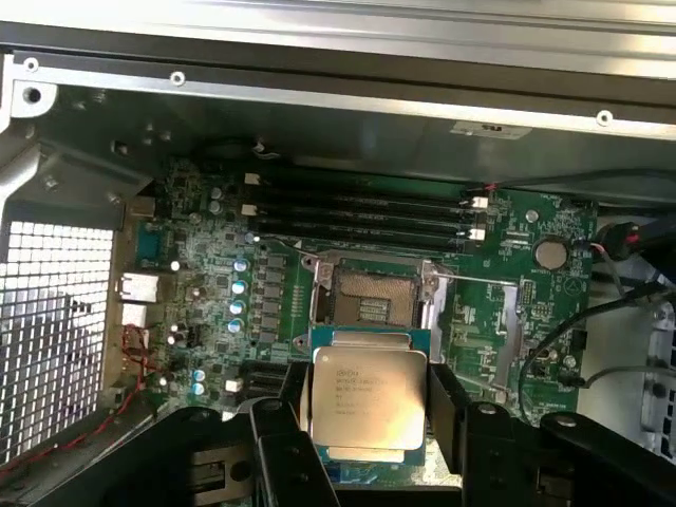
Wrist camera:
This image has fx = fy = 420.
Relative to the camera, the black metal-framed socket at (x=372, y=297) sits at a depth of 28 centimeters.
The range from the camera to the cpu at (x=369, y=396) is 14 centimeters.
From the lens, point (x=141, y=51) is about 14 centimeters away.
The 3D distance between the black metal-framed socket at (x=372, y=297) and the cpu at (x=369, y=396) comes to 14 centimeters.
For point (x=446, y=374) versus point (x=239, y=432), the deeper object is point (x=446, y=374).
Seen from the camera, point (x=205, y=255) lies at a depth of 29 centimeters.
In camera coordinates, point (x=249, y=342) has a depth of 29 centimeters.
